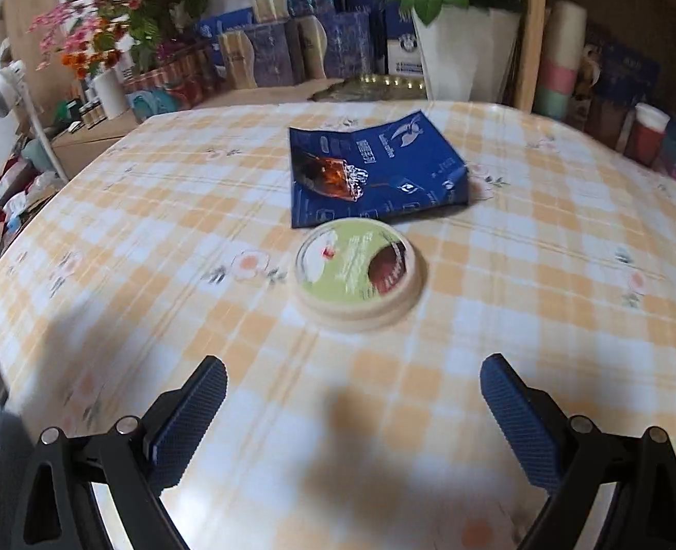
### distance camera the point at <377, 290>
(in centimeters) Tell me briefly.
18.3 centimetres or so.

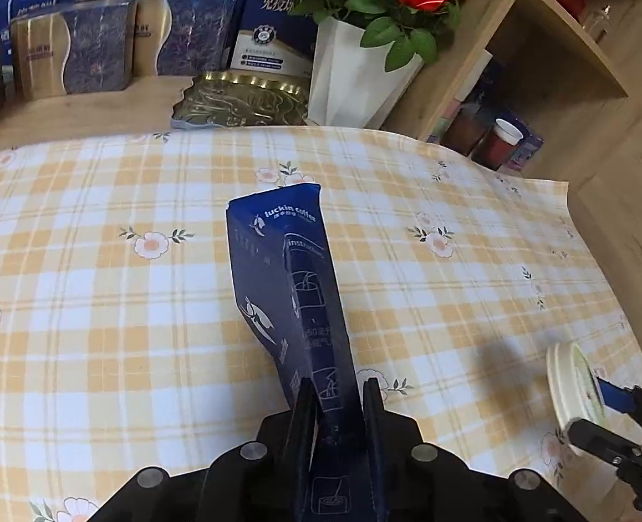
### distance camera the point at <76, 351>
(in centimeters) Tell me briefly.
19.4 centimetres or so.

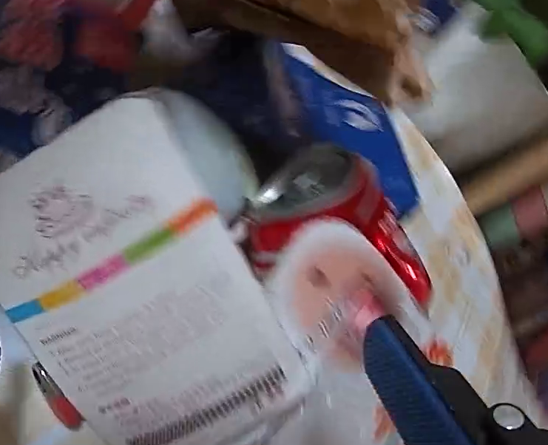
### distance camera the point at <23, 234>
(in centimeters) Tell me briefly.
11.0 centimetres or so.

